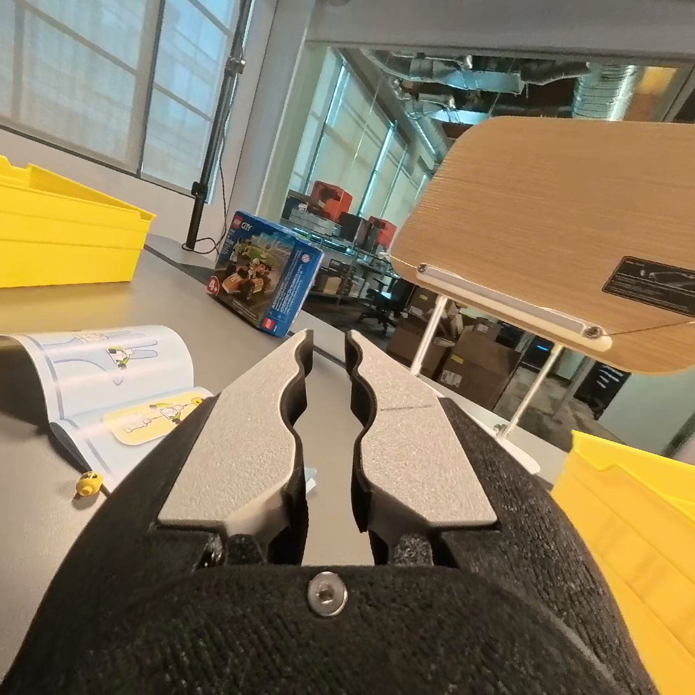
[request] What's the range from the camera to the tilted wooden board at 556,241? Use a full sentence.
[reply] Looking through the camera, the tilted wooden board at 556,241 is about 373 mm away.
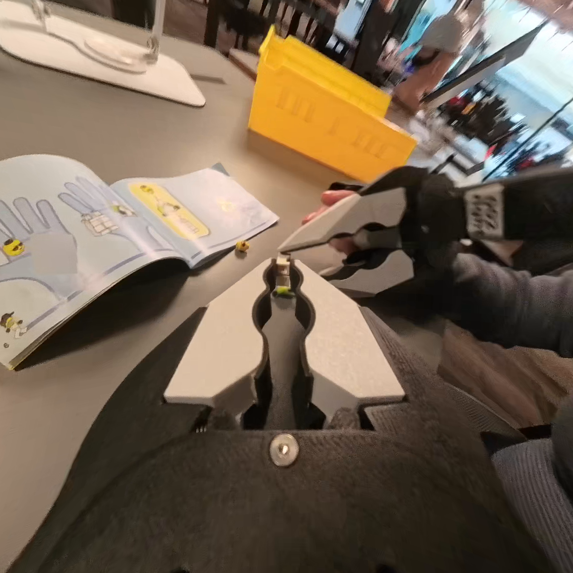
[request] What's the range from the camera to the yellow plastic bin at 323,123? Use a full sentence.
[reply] Looking through the camera, the yellow plastic bin at 323,123 is about 391 mm away.
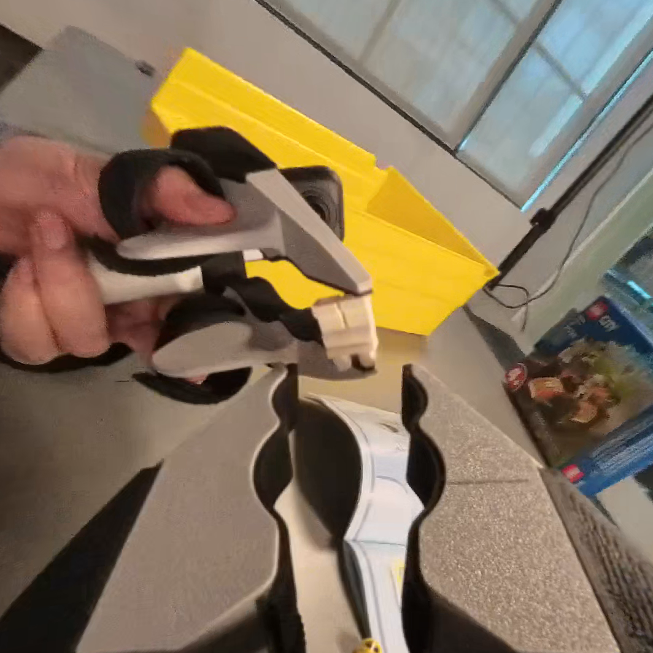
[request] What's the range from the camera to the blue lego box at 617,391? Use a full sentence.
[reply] Looking through the camera, the blue lego box at 617,391 is about 461 mm away.
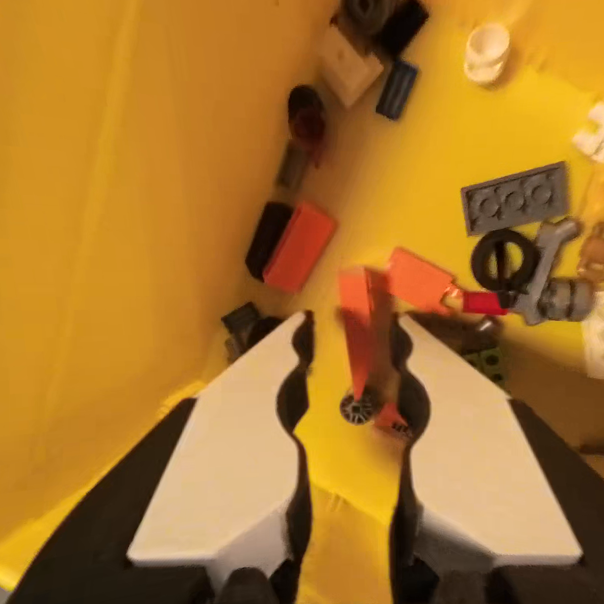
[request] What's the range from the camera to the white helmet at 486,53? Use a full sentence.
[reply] Looking through the camera, the white helmet at 486,53 is about 127 mm away.
